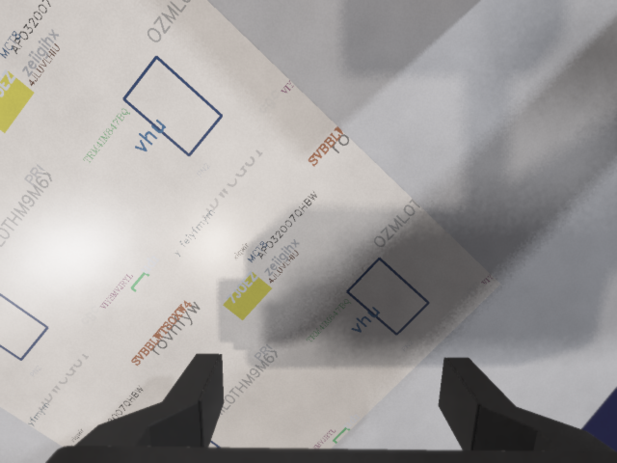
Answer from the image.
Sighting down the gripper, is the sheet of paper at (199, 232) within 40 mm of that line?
No
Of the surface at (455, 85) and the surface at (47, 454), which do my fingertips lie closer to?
surface at (455, 85)
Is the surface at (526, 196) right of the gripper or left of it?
right
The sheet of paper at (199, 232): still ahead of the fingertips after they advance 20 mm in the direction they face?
Yes
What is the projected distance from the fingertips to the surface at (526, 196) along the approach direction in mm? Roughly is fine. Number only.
36
